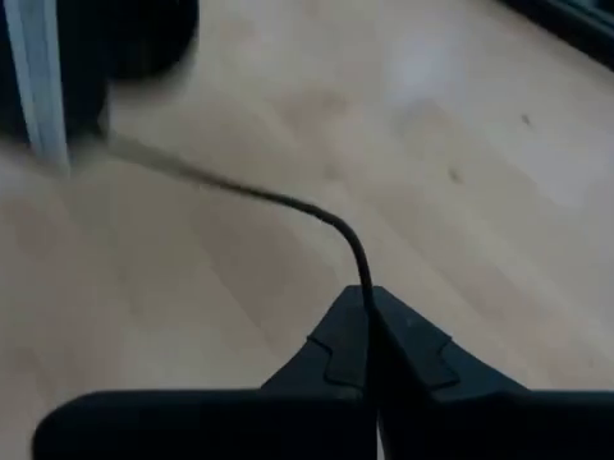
Input: nearer the camera? the spot at pixel <267, 348> or the spot at pixel <184, 138>
Output: spot at pixel <267, 348>
Input: What's the z-distance of the spot at pixel <216, 263> from the camera (centimeters)? Roughly is fine. Digits only.
Output: 21
Input: Straight-line distance, the spot at pixel <184, 138> to the spot at pixel <267, 348> (centimeters)? Roughly is fine. Digits only.
Output: 14
Input: I'd like to know the distance between the spot at pixel <216, 263> and the spot at pixel <120, 249>. Answer in centimeters. Roughly is fine. Digits only.
Output: 5
